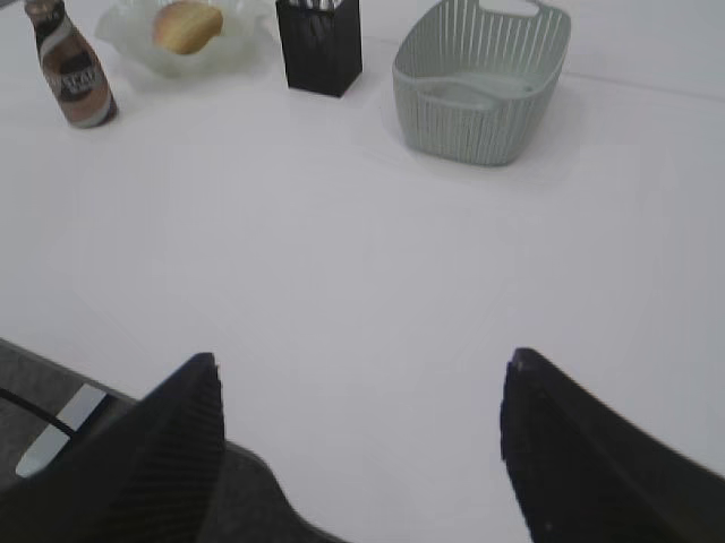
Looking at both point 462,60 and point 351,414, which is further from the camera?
point 462,60

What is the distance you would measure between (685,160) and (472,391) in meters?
0.35

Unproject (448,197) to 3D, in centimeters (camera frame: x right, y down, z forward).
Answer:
(8.0, -5.1, 53.7)

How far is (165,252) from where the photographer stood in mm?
500

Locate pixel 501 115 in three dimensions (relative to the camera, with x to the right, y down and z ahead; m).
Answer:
(0.124, -0.122, 0.508)

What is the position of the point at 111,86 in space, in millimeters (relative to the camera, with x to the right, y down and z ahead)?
(-319, -206, 704)

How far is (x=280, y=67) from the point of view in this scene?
724 millimetres

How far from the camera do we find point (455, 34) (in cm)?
66.4

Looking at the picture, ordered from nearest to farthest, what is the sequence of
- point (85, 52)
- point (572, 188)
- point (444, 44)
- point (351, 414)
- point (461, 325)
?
point (351, 414) < point (461, 325) < point (572, 188) < point (85, 52) < point (444, 44)

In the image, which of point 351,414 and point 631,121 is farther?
point 631,121

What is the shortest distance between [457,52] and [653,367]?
1.430 ft

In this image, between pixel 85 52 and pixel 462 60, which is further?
pixel 462 60

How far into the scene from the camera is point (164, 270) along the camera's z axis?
0.48m

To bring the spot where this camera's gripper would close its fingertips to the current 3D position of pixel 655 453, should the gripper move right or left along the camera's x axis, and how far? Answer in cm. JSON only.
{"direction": "right", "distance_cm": 4.2}

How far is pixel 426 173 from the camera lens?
0.56 meters

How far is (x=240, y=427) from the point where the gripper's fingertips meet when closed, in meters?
0.29

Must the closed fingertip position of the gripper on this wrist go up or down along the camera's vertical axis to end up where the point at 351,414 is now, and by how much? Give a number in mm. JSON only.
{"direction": "down", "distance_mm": 89}

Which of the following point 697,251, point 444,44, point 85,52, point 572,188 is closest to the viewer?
point 697,251

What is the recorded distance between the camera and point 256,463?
368 millimetres

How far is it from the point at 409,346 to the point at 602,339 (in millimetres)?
144

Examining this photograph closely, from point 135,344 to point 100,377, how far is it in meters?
0.03

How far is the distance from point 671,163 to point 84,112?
24.59 inches

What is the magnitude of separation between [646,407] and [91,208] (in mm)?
508

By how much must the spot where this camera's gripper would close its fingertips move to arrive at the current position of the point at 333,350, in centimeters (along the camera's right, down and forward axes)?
(-2.3, 5.1, 30.2)

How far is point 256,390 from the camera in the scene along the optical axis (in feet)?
1.32

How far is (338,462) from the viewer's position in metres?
0.36

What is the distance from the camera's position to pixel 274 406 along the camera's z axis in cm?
39.3
